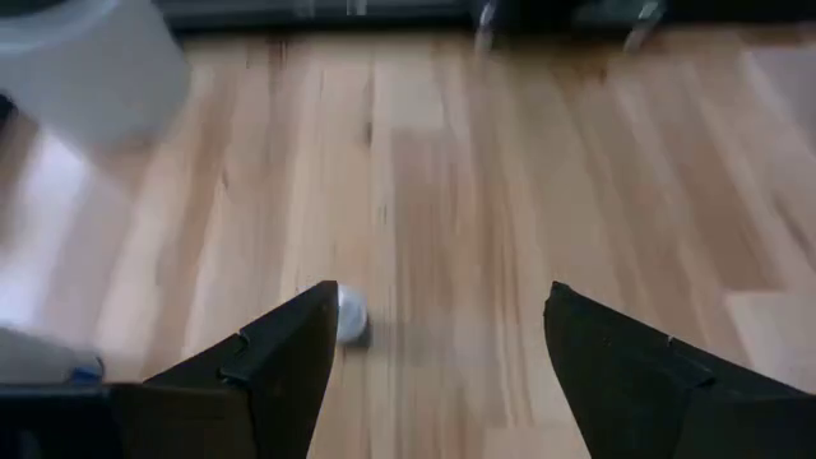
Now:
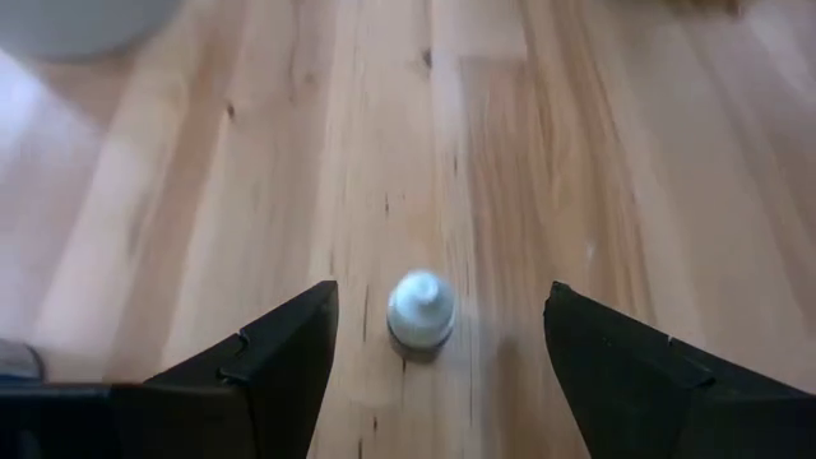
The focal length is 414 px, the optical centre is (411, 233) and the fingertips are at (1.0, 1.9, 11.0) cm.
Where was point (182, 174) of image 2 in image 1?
[191, 227]
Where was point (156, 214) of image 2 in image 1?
[173, 257]
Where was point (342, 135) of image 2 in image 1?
[304, 195]
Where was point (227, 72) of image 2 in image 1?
[222, 149]
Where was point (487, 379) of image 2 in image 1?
[401, 367]
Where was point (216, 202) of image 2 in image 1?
[214, 247]
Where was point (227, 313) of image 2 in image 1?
[224, 326]
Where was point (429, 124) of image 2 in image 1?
[367, 183]
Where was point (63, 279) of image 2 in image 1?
[110, 305]
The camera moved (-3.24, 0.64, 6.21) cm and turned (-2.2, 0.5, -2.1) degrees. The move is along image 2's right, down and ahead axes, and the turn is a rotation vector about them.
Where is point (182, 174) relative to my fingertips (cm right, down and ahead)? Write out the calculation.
In image 1: (191, 227)
Lens distortion: small
Without the rotation = (191, 227) rotated by (2.2, -0.5, 2.1) degrees = (187, 203)
Shift in y = 203 − 174 = 29 px
Pixels from centre = 203 − 233 = -30 px
Depth = (focal length × move down − pixels from centre × move ahead) ÷ shift = (414 × 0.64 − (-30) × 6.21) ÷ 29 = (264.96 − (-186.3)) ÷ 29 = 451.26 ÷ 29 = 15.6 cm
Right of the camera = (x − centre x) × depth ÷ focal length = (182 − 411) × 15.6 ÷ 414 = -8.6 cm
Down from the camera = (y − centre y) × depth ÷ focal length = (174 − 233) × 15.6 ÷ 414 = -2.2 cm
Offset = (right, down, depth) − fingertips = (-8.6, -2.2, 15.6) − (1.0, 1.9, 11.0) = (-9.6, -4.1, 4.6) cm
Between the fingers? no
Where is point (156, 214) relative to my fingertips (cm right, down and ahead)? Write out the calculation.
In image 1: (173, 257)
Lens distortion: small
Without the rotation = (173, 257) rotated by (2.2, -0.5, 2.1) degrees = (168, 232)
Shift in y = 232 − 214 = 18 px
Pixels from centre = 232 − 233 = -1 px
Depth = (focal length × move down − pixels from centre × move ahead) ÷ shift = (414 × 0.64 − (-1) × 6.21) ÷ 18 = (264.96 − (-6.21)) ÷ 18 = 271.17 ÷ 18 = 15.1 cm
Right of the camera = (x − centre x) × depth ÷ focal length = (156 − 411) × 15.1 ÷ 414 = -9.3 cm
Down from the camera = (y − centre y) × depth ÷ focal length = (214 − 233) × 15.1 ÷ 414 = -0.7 cm
Offset = (right, down, depth) − fingertips = (-9.3, -0.7, 15.1) − (1.0, 1.9, 11.0) = (-10.3, -2.6, 4.1) cm
Between the fingers? no
